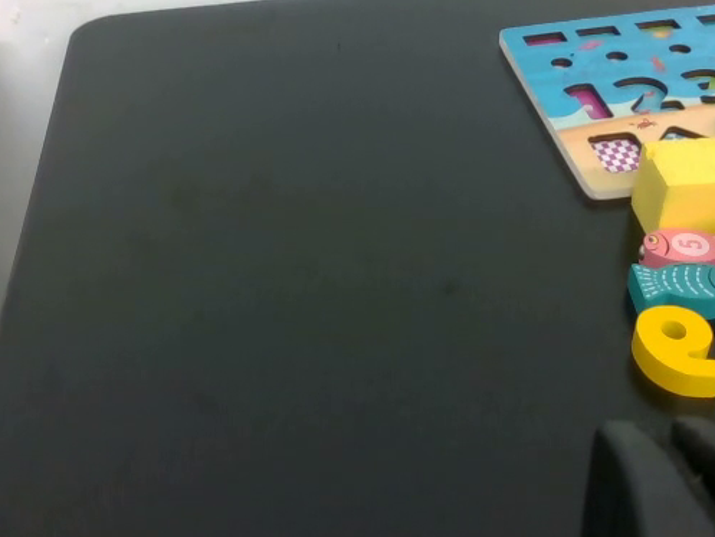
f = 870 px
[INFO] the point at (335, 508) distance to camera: 30.1 centimeters
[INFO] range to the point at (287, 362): 35.3 centimeters
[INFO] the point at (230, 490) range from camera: 30.7 centimeters
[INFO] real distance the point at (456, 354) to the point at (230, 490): 10.5 centimeters
